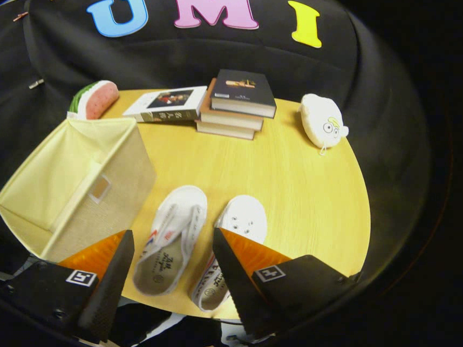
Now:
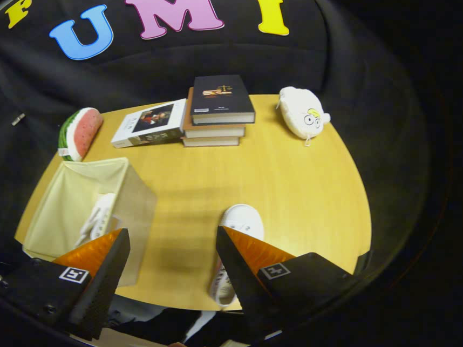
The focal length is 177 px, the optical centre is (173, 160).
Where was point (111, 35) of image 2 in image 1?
[146, 18]
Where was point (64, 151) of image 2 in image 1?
[73, 115]
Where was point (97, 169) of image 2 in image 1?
[100, 129]
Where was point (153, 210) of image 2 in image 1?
[149, 189]
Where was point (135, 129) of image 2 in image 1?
[149, 106]
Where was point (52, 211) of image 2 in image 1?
[40, 168]
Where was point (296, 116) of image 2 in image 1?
[315, 122]
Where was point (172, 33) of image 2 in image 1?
[206, 25]
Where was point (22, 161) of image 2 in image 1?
[28, 127]
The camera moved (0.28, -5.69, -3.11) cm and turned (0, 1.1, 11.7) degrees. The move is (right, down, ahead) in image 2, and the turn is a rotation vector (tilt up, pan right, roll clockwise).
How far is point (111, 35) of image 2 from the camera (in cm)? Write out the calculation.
Match in image 1: (146, 18)
Lens distortion: too large to triangulate
Depth ≈ 54.5 cm
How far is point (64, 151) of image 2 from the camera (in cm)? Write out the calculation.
Match in image 1: (73, 115)
Lens distortion: too large to triangulate
Depth ≈ 57.2 cm
